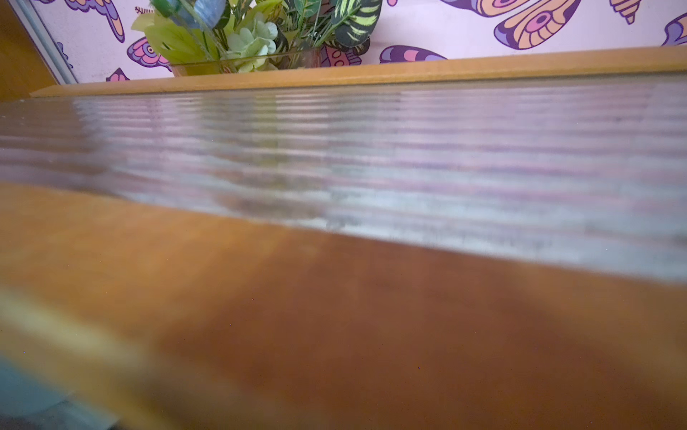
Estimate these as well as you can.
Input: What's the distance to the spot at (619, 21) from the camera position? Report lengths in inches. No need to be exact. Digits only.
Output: 13
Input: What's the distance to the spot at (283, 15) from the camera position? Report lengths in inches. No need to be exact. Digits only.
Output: 11
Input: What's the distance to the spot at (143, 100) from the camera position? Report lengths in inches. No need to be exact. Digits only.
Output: 6
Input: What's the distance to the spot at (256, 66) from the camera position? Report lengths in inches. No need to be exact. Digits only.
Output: 9
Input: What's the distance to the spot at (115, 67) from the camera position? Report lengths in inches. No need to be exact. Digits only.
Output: 19
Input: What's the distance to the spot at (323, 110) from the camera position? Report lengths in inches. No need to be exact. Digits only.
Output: 4
